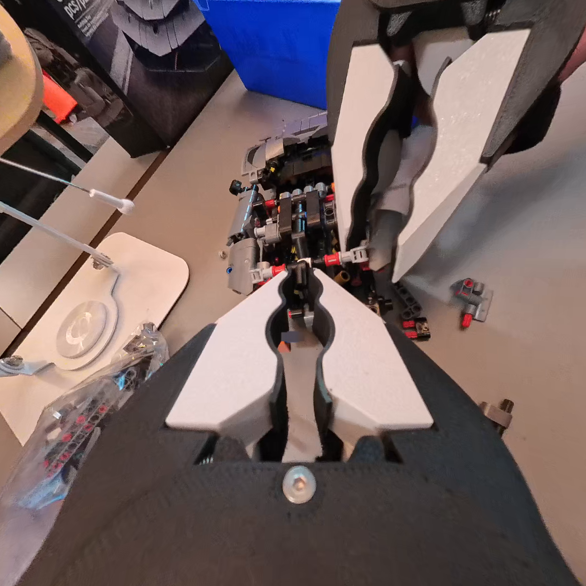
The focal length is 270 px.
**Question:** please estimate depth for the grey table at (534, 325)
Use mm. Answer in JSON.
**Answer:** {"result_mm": 166}

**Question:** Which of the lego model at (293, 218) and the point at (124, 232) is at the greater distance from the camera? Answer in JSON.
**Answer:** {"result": "point at (124, 232)"}

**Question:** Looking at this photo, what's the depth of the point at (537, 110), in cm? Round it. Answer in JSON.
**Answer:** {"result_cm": 11}

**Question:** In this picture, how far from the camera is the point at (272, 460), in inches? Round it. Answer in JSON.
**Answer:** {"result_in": 7}

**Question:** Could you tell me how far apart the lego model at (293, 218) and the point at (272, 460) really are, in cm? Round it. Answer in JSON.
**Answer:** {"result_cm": 16}

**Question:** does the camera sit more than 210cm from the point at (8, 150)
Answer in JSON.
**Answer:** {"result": false}

